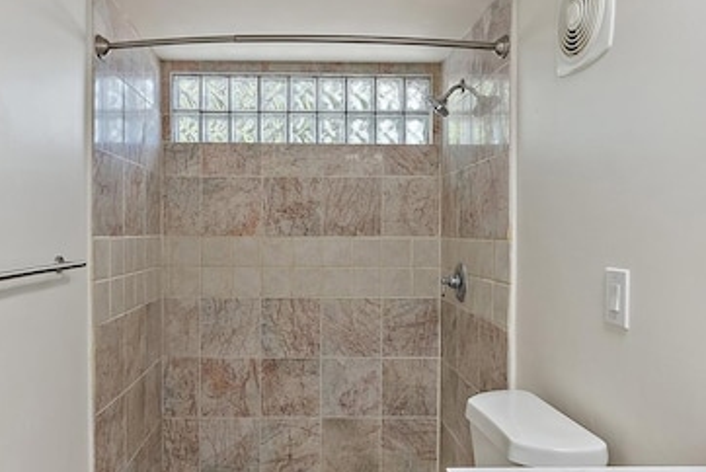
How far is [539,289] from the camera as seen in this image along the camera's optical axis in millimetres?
1905

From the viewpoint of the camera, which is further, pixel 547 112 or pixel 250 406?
pixel 250 406

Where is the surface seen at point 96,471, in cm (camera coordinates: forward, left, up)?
(199, 86, -79)

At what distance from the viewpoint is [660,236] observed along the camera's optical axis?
1294 mm

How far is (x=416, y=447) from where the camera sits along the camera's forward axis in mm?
3144

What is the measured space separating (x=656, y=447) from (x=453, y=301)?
5.24 ft

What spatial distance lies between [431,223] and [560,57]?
150 cm

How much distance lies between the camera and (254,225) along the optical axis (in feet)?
10.1

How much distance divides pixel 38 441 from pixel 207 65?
6.73 feet

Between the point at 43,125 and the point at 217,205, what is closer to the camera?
the point at 43,125

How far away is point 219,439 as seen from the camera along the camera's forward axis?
120 inches

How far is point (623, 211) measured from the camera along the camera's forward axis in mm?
1429

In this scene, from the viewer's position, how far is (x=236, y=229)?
305 centimetres

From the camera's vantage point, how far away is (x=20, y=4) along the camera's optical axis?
1467 millimetres

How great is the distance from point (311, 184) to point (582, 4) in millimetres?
1730

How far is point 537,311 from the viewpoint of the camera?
6.29ft

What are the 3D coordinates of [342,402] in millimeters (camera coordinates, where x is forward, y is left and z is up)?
(3126, 62, -847)

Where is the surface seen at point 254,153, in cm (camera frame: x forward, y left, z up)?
(306, 50, 42)

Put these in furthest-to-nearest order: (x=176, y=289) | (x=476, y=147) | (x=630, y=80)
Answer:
(x=176, y=289) > (x=476, y=147) > (x=630, y=80)

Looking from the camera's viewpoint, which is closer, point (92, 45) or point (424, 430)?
point (92, 45)

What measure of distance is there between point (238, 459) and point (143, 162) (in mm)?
1539

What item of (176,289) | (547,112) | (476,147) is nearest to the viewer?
(547,112)

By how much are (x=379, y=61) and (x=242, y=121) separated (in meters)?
0.76
